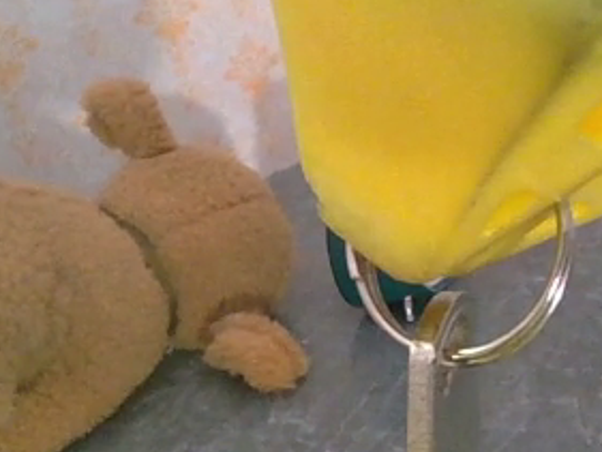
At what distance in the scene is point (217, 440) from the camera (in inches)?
16.31

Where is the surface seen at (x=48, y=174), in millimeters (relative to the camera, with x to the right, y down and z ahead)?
(-182, -37, 652)

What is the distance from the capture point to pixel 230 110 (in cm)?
75.4

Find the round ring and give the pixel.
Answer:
(485,356)

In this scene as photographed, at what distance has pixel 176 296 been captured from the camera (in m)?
0.468

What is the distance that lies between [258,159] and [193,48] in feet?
0.387

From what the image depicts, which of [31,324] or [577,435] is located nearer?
[577,435]

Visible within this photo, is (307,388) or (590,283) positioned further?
(590,283)

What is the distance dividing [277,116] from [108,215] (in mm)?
354

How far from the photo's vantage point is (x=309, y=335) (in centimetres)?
49.3

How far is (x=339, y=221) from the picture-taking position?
77 millimetres

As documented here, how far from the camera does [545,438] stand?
365mm

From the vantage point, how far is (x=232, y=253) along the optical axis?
1.571ft

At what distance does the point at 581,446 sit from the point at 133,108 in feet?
1.045

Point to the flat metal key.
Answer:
(438, 425)

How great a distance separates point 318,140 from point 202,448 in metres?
0.360

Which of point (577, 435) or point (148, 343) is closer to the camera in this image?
point (577, 435)

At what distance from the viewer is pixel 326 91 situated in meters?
0.068

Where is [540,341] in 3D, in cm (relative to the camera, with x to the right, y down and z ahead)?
(13.0, 6.3, 44.1)
